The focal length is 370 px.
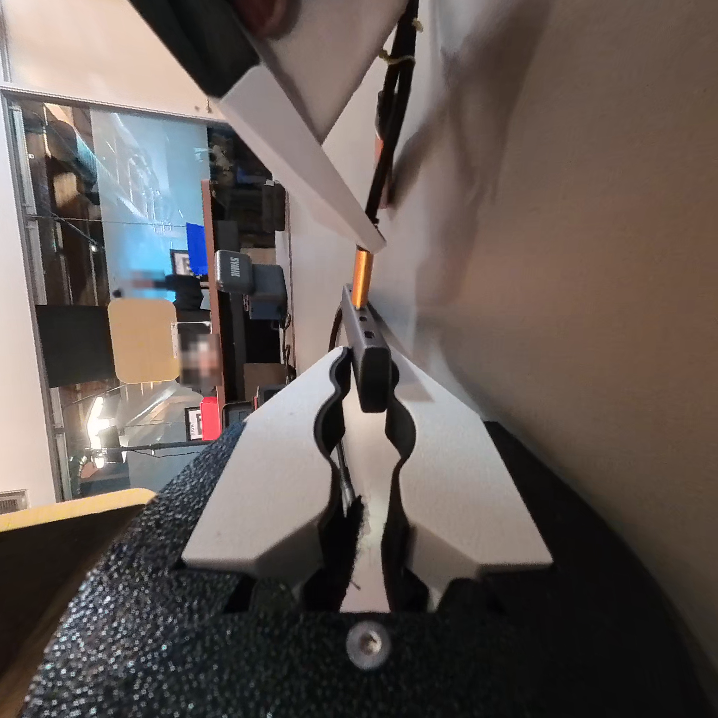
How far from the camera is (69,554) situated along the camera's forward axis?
0.379 m

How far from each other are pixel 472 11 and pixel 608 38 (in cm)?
5.6

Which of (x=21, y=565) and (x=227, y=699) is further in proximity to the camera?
(x=21, y=565)

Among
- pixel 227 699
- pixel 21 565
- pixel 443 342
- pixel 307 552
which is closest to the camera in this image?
pixel 227 699

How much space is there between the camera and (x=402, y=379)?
112 millimetres

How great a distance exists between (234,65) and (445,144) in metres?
0.067

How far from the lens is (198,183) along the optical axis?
3.654 meters

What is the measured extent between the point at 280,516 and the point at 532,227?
85 mm

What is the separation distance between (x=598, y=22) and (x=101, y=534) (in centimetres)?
51.4

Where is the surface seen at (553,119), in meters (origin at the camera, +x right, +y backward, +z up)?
(0.042, -0.084, 0.051)

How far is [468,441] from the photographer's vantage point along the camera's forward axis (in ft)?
0.287

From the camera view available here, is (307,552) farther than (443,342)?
No

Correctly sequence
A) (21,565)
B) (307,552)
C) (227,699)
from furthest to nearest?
1. (21,565)
2. (307,552)
3. (227,699)

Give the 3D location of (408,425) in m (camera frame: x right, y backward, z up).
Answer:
(0.013, -0.096, -0.018)

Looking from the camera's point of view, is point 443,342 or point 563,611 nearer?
point 563,611

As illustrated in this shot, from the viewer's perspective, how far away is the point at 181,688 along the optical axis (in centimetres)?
4.3

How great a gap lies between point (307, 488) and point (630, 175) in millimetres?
83

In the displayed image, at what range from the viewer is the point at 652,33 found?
0.065 meters

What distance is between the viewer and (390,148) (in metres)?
0.141

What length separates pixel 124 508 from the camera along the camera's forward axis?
402mm

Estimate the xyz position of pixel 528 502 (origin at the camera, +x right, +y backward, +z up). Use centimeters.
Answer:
(3.4, -7.2, -2.9)

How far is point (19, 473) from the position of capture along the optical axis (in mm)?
3211

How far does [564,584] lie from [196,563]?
0.201 ft
